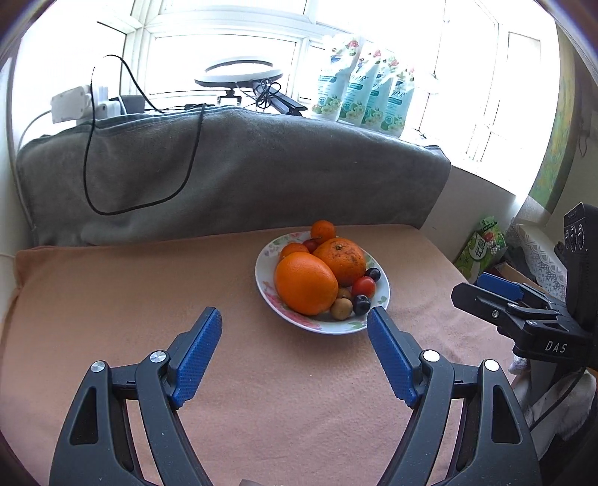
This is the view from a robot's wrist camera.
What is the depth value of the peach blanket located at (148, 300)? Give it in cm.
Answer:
24.1 centimetres
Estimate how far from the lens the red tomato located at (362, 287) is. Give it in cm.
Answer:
27.2 centimetres
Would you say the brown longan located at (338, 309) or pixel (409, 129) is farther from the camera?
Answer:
Pixel (409, 129)
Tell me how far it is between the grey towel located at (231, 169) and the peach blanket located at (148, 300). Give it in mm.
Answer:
197 millimetres
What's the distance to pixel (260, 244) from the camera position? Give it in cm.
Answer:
34.8 centimetres
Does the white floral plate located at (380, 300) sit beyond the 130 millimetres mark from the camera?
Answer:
Yes
